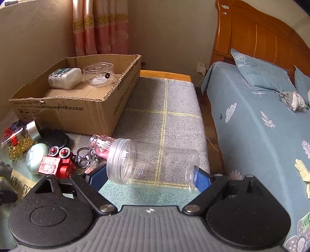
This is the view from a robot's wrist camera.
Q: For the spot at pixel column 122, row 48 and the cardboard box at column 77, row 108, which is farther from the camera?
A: The spot at pixel column 122, row 48
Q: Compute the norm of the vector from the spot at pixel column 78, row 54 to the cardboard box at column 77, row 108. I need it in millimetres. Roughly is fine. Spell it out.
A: Six hundred five millimetres
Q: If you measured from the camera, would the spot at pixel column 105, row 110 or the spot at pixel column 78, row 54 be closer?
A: The spot at pixel column 105, row 110
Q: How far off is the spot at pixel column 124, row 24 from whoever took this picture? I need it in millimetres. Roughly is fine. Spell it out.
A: Seven hundred ninety-six millimetres
